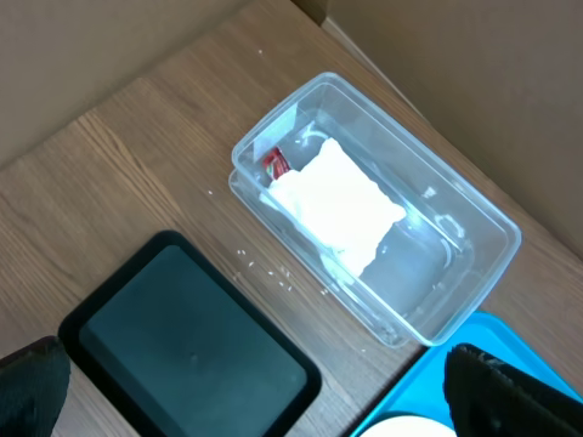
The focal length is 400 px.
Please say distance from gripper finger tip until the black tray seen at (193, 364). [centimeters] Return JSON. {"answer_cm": 41.8}
